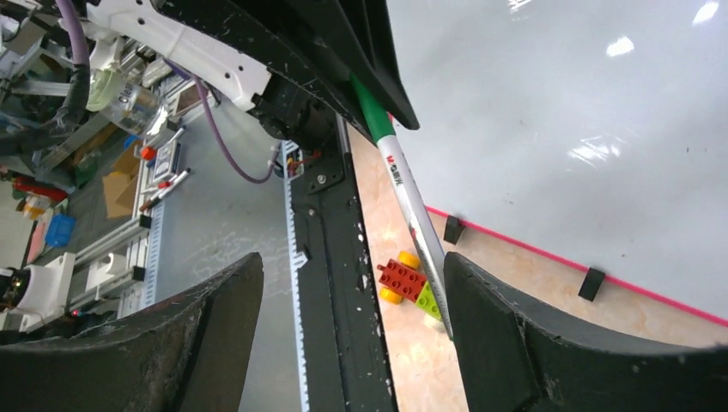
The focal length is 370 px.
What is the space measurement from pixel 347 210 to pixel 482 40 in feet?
0.915

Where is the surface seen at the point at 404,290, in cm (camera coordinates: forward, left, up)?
(42.0, -4.6, -9.2)

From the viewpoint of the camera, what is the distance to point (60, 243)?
3.202m

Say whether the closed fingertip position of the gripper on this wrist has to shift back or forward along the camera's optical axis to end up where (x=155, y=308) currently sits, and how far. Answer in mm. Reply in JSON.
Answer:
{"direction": "back", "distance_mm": 61}

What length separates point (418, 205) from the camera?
0.165 metres

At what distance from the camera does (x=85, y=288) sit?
0.865 m

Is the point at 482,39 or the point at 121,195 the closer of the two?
the point at 482,39

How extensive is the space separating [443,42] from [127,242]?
2.616 feet

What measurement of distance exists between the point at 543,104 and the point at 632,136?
84mm

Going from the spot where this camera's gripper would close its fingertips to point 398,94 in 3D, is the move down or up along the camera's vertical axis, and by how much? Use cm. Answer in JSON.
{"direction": "up", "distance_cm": 7.8}

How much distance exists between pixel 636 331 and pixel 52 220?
428.0 centimetres

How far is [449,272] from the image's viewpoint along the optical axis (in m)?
0.140

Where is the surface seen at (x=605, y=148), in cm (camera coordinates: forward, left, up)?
(32.4, -21.3, 5.3)

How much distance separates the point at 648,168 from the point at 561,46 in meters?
0.161

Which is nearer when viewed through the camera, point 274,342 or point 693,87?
point 693,87

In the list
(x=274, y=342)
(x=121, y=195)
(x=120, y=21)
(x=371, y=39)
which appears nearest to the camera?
(x=371, y=39)

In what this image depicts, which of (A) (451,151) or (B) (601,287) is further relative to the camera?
(A) (451,151)

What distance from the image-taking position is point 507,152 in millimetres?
369

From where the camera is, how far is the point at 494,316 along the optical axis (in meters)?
0.093

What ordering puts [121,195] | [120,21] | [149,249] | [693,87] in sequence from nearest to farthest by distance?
1. [693,87]
2. [120,21]
3. [149,249]
4. [121,195]

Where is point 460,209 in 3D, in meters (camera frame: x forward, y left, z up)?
(0.406, -0.105, -0.001)

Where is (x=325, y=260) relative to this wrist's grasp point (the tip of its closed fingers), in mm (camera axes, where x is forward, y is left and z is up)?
(377, 50, -53)

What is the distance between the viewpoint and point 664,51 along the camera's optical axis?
32.9 centimetres

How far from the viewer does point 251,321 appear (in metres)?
0.126

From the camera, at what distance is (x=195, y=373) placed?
8.4 cm

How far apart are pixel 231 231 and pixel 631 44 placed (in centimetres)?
61.4

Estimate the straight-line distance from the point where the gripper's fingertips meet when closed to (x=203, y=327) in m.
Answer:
0.071
